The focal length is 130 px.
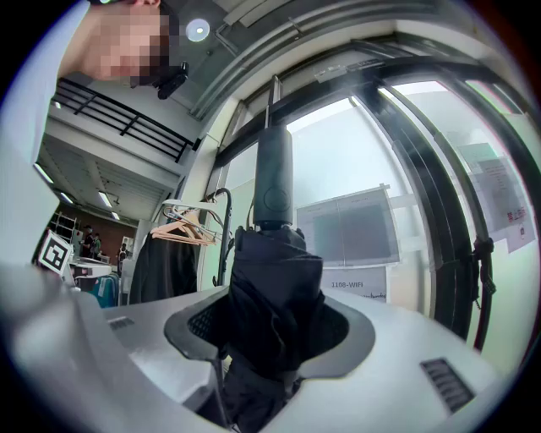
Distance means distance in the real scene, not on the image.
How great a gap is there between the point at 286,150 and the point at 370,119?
873 mm

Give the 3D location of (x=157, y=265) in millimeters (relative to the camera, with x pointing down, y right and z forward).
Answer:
(292, -718, 624)

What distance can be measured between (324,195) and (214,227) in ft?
3.39

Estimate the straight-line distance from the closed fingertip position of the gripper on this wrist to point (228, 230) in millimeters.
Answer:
376

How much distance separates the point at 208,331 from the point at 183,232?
2.913 ft

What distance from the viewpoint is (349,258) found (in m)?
0.44

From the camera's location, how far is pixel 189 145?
2.37m

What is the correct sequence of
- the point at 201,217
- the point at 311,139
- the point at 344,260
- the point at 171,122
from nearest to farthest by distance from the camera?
1. the point at 344,260
2. the point at 311,139
3. the point at 201,217
4. the point at 171,122

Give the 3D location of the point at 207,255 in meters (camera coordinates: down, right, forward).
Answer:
(0.345, -0.609, 1.126)

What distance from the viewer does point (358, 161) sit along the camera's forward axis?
0.52m

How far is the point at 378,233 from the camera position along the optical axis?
0.40 metres

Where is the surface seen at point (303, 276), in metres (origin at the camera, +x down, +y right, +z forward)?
(0.033, 0.018, 0.069)

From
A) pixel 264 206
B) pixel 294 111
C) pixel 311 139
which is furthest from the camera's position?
pixel 294 111

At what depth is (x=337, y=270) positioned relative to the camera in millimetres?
453

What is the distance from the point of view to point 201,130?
270.0cm

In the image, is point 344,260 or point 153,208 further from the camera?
point 153,208

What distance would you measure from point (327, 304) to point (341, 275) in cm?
47.3

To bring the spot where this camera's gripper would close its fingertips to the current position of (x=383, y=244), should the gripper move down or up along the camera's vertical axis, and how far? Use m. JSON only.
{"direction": "down", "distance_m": 0.039}

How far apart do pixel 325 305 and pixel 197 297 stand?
8.3cm

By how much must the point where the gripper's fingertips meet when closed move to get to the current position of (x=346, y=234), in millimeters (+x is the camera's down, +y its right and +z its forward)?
(8, 312, 369)

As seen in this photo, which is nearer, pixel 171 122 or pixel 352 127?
pixel 352 127

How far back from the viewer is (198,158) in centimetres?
136.8

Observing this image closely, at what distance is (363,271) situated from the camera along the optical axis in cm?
39.4

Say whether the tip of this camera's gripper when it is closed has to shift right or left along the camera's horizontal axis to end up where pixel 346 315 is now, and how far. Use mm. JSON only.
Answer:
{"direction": "right", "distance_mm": 45}

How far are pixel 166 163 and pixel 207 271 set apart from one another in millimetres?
2021

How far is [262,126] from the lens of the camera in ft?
3.75

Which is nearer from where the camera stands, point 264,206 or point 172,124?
point 264,206
